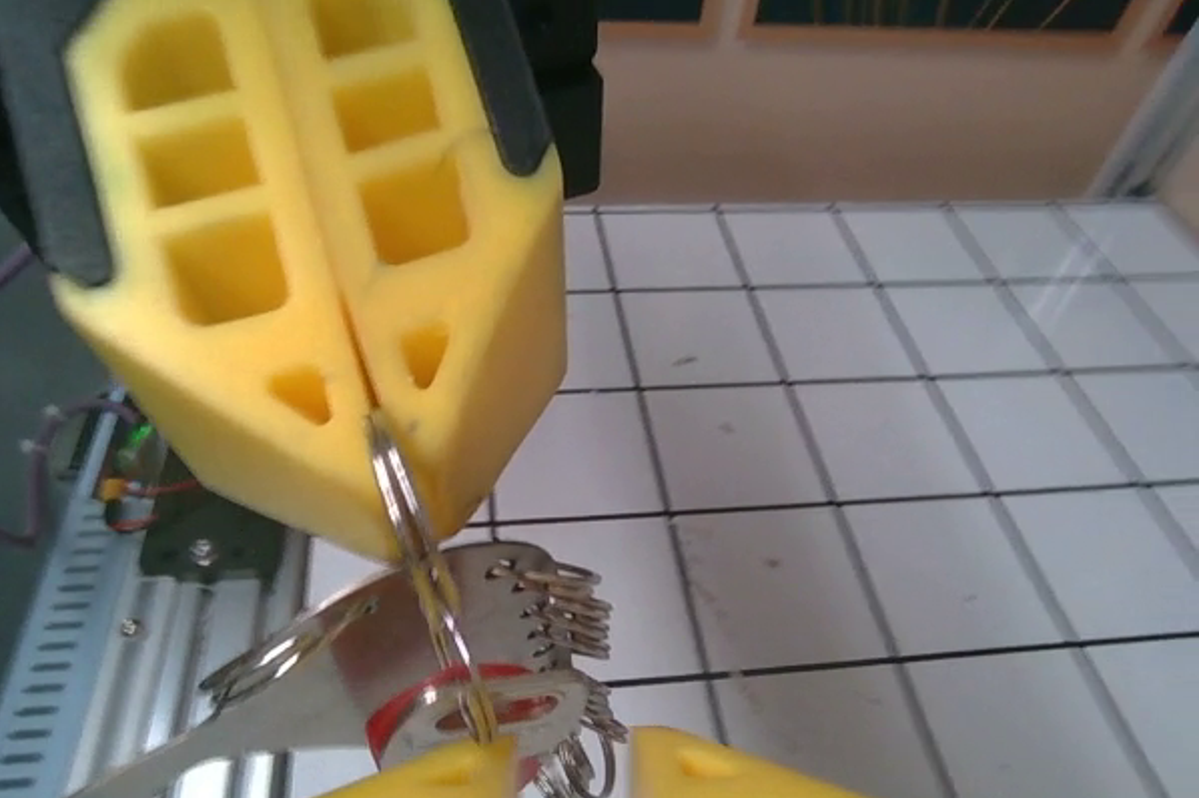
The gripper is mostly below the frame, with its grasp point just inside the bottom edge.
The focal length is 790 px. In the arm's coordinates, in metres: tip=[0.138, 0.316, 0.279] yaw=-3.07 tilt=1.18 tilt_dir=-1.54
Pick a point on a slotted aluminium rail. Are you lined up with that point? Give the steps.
Slotted aluminium rail: pixel (57, 652)
Going straight down, the gripper lands: below the image
Error right in the image ≈ -0.227 m
Error up in the image ≈ 0.152 m
Image right, in the arm's axes = (cos(yaw), sin(yaw)) = (cos(-3.07), sin(-3.07)) = (-0.997, -0.072)
Image up, in the arm's axes = (-sin(yaw), cos(yaw)) = (0.072, -0.997)
Move = error right × image right + error up × image up = -0.227 × (-0.997, -0.072) + 0.152 × (0.072, -0.997) = (0.237, -0.135) m
Goal = tip + move = (0.138, 0.316) + (0.237, -0.135) = (0.375, 0.181) m
Length of the move = √(0.237² + (-0.135)²) = 0.273 m
Lined up (within 0.02 m)? 0.273 ≥ 0.02, so no
